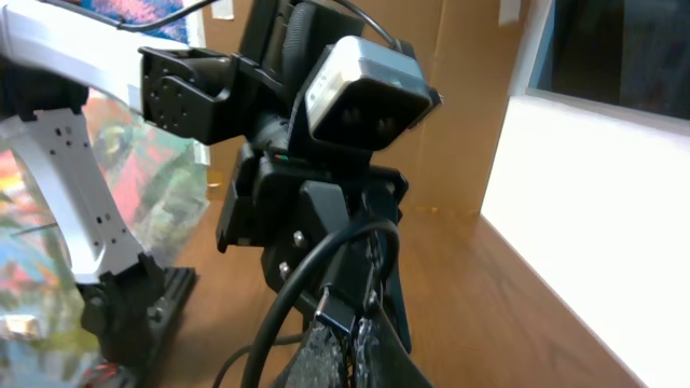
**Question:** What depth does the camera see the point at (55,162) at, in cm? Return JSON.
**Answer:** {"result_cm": 36.2}

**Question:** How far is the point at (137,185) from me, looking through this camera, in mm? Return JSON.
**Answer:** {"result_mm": 1003}

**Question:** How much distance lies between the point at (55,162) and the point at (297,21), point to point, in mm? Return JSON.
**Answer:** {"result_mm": 323}

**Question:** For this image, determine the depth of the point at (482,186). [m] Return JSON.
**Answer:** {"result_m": 1.042}

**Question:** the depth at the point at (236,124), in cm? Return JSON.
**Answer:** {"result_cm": 25.8}

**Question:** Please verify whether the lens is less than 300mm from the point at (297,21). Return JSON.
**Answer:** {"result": true}

